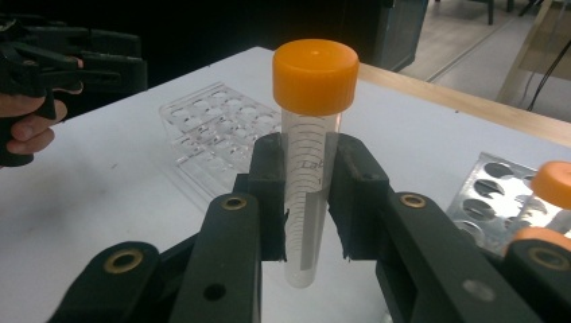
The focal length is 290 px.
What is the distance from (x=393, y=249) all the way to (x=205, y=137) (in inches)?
8.39

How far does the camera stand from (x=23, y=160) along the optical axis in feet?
0.781

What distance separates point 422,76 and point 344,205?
2238 millimetres

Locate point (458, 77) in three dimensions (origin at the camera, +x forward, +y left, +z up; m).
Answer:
(2.000, -1.191, 0.578)

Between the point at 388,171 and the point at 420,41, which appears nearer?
the point at 388,171

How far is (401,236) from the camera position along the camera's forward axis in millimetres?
65

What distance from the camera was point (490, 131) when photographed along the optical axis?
361mm

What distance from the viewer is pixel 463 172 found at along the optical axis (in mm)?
307

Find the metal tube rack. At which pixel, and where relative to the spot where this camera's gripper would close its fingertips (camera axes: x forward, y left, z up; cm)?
[492,193], offset (7.9, -12.7, -1.4)

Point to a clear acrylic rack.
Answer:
(216, 124)

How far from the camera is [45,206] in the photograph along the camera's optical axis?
0.291 meters

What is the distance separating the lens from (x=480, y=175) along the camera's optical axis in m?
0.203

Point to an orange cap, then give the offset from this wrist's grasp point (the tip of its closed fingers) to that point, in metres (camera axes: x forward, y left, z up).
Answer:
(315, 82), offset (-0.052, 0.002, 0.023)

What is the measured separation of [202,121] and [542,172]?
24.6cm

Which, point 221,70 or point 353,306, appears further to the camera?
point 221,70

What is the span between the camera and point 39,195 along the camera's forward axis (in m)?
0.303

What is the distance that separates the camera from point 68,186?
0.312 meters

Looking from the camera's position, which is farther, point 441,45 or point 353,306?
point 441,45

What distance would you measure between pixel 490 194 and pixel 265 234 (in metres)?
0.178

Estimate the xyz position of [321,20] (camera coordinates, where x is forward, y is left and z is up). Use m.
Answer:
(1.370, -0.169, 0.660)
